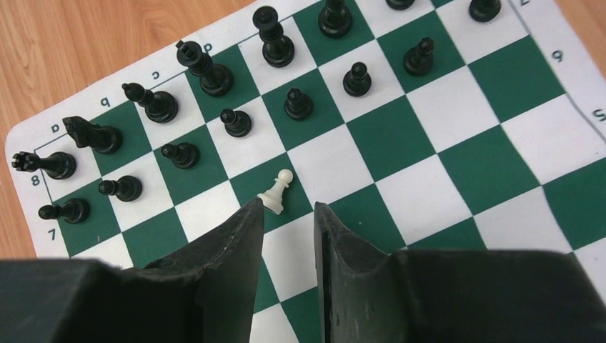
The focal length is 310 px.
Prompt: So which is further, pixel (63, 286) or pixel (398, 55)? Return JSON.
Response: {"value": "pixel (398, 55)"}

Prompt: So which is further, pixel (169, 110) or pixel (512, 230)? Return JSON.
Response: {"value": "pixel (169, 110)"}

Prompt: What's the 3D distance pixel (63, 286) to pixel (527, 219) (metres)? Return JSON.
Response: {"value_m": 0.190}

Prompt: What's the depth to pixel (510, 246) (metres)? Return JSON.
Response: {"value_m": 0.157}

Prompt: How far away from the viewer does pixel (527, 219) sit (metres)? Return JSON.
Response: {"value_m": 0.157}

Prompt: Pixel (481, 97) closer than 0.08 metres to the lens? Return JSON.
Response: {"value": false}

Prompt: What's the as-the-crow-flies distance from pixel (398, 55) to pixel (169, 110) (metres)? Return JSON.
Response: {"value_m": 0.137}

